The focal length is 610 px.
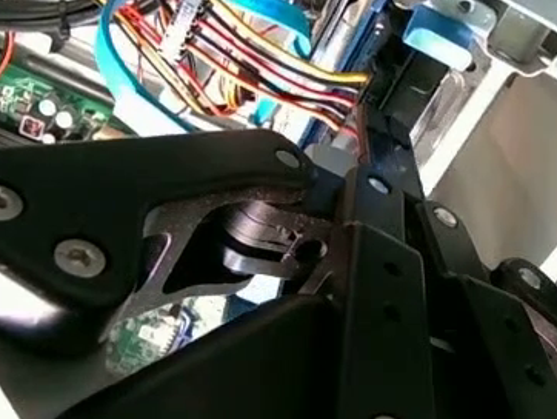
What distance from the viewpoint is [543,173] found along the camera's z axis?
0.23m

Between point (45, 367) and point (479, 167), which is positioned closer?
point (45, 367)

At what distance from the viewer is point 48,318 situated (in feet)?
0.23

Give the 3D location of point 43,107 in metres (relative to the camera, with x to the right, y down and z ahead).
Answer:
(-0.118, -0.052, 0.315)

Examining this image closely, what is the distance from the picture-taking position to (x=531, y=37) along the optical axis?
15.2cm

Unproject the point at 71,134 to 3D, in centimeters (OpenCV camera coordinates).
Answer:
(-10.8, -3.9, 32.8)

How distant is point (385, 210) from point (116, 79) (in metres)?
0.07

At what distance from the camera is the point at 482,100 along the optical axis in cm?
15.7

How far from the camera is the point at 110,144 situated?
9.4 centimetres

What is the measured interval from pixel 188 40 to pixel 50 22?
132 mm

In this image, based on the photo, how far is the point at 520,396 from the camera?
78 mm

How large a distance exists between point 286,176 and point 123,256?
39 mm

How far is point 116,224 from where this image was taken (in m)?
0.08

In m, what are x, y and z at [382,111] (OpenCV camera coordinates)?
(0.028, -0.026, 0.160)

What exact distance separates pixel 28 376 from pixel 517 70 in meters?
0.13

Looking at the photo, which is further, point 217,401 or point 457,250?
point 457,250

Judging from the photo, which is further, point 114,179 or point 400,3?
point 400,3

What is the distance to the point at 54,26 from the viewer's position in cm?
25.5

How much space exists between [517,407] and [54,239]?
6.1 cm

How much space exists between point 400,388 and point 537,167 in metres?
0.19

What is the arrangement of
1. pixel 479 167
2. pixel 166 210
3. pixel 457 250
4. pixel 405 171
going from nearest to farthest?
pixel 166 210, pixel 457 250, pixel 405 171, pixel 479 167

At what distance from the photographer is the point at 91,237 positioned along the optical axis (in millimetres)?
77

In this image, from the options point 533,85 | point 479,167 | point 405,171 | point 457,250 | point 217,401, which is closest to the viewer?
point 217,401
